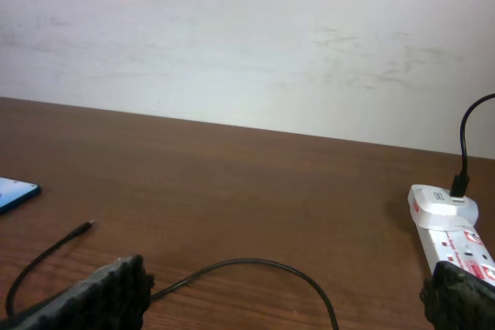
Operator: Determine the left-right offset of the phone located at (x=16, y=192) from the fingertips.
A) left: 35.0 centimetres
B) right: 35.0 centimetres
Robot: A
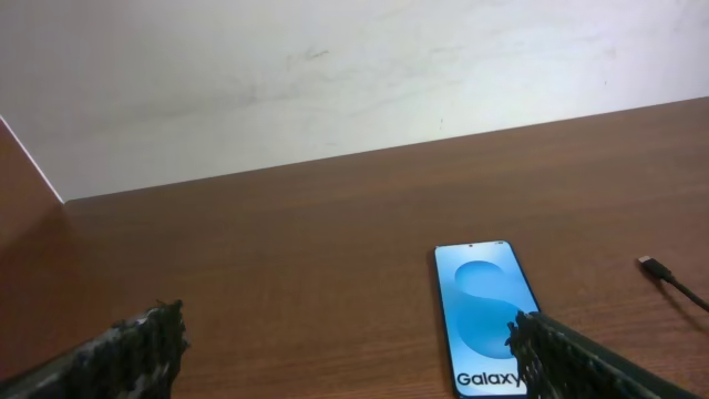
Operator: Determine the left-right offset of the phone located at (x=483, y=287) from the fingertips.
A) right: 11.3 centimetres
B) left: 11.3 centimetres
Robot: A
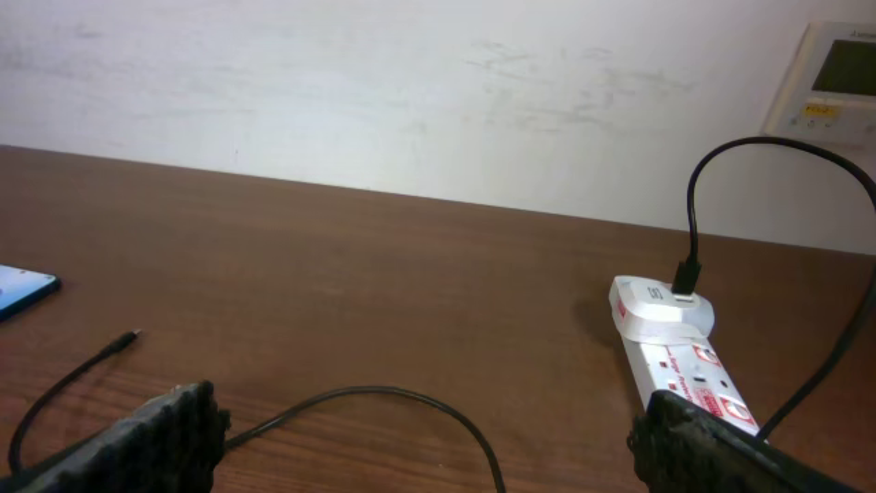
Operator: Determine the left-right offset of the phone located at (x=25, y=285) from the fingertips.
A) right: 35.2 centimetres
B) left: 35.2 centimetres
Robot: B
